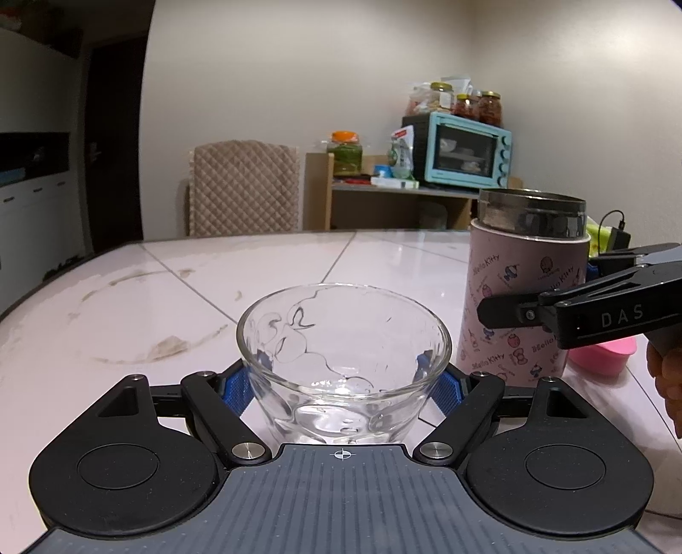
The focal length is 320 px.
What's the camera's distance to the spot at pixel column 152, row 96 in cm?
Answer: 95.6 cm
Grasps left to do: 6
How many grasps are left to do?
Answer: 6 grasps
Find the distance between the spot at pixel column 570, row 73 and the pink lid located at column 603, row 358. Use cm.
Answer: 123.1 cm
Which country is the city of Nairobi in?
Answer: Kenya
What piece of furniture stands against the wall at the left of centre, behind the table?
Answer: A quilted beige chair
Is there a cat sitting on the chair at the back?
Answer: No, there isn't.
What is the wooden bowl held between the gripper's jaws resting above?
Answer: The bowl between the jaws is clear glass, not wood, and it is over the table.
